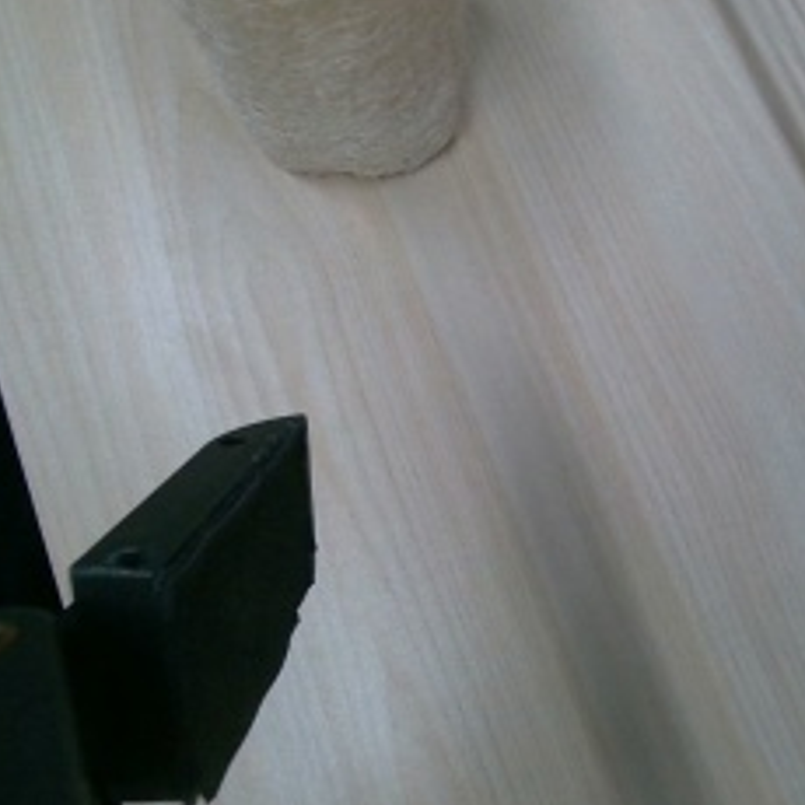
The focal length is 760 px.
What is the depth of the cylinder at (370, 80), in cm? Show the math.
Actual size ≈ 5.4 cm
Edge pixels: (218, 80), (463, 80)
Size in pixels = 463 − 218 = 245 px
Depth = focal length × actual size ÷ size in pixels = 760 × 5.4 ÷ 245 = 16.8 cm
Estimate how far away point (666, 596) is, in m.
0.174
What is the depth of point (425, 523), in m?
0.179
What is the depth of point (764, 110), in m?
0.192
